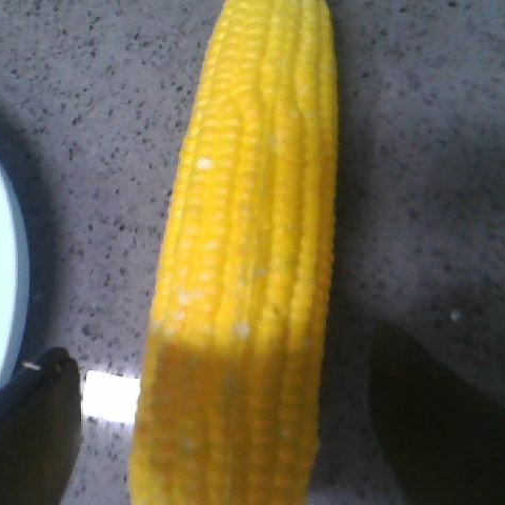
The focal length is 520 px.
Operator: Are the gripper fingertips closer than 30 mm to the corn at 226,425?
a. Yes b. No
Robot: a.
